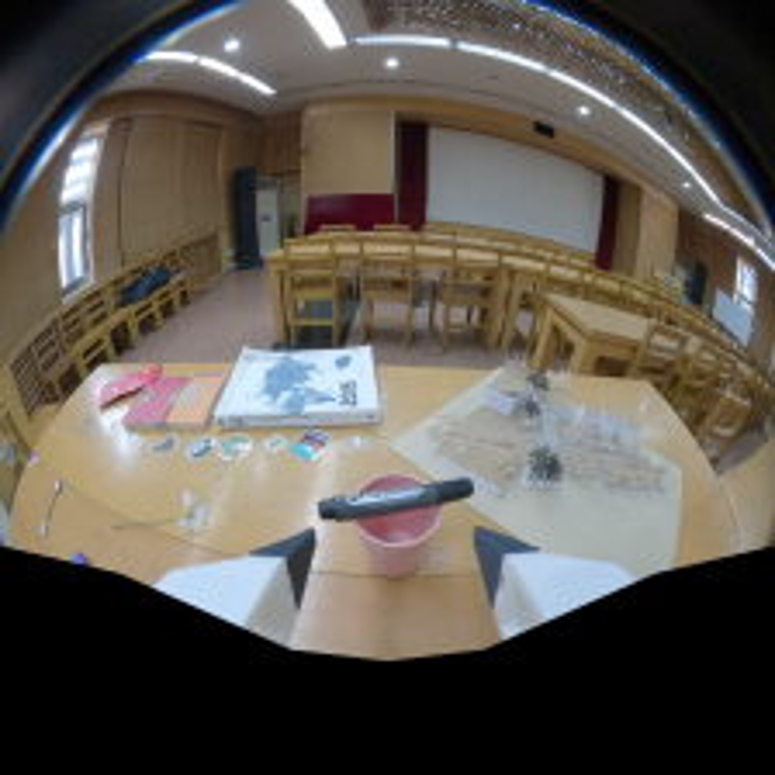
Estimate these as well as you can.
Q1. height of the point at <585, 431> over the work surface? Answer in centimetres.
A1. 2.0

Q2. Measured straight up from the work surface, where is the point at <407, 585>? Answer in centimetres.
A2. 0.0

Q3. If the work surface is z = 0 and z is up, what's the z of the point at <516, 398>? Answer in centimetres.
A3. 3.5

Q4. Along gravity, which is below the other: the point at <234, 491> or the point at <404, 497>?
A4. point at <234, 491>

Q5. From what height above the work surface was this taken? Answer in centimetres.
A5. 33.8

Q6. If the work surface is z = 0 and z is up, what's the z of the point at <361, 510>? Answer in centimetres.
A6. 12.6

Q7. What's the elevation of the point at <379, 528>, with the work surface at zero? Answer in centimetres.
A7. 2.3

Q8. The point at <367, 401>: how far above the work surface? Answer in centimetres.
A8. 3.1

